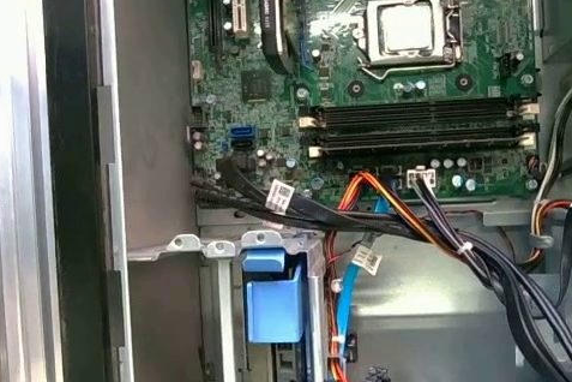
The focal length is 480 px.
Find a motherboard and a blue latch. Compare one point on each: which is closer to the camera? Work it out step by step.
Motherboard: pixel (356, 46), depth ≈ 33.8 cm
Blue latch: pixel (274, 299), depth ≈ 20.3 cm
Comparison: 20.3 < 33.8
Closer: blue latch
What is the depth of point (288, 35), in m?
0.284
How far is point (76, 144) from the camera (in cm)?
19.0
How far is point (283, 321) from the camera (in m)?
0.203
